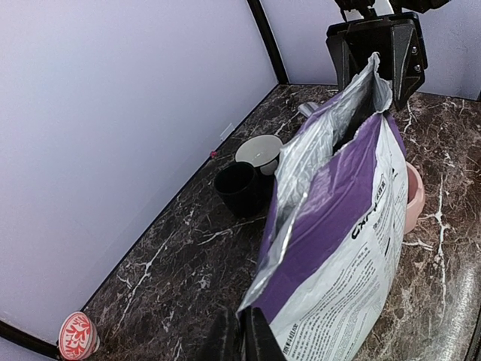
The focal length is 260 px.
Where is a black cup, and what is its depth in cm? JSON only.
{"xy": [246, 191], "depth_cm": 48.1}
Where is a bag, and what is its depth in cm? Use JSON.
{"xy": [329, 253], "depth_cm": 13.3}
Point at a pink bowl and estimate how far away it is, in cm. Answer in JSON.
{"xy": [416, 195], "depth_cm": 35.7}
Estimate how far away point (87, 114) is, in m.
0.492
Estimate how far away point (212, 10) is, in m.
0.660
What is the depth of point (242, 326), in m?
0.083
